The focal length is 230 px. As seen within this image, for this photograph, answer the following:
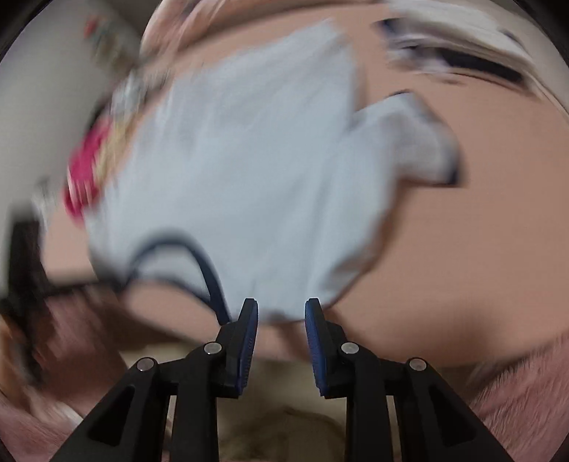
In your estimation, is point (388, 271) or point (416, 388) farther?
point (388, 271)

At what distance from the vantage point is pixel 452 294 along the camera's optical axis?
0.350 ft

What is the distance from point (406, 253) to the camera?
0.424 feet

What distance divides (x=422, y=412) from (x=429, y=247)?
0.350 ft

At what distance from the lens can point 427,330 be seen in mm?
106

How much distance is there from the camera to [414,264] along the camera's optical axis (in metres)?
0.124

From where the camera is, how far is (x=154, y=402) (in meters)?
0.050

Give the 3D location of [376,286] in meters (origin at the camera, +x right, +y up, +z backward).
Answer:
(0.057, -0.034, -0.130)

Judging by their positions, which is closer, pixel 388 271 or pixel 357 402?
pixel 357 402

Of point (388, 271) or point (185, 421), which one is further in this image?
point (388, 271)

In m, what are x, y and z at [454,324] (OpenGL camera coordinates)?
(0.103, -0.054, -0.099)

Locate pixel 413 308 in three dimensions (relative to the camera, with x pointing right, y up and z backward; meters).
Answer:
(0.078, -0.045, -0.115)

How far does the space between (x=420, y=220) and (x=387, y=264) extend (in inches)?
1.52

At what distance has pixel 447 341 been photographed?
97 mm

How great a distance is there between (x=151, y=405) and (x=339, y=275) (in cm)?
12.2

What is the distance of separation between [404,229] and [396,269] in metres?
0.027

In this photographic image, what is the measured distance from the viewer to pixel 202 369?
0.062 meters

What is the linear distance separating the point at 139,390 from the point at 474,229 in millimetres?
196

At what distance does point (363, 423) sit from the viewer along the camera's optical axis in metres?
0.041

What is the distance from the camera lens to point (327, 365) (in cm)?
6.9

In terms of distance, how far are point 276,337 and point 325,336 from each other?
0.213 ft
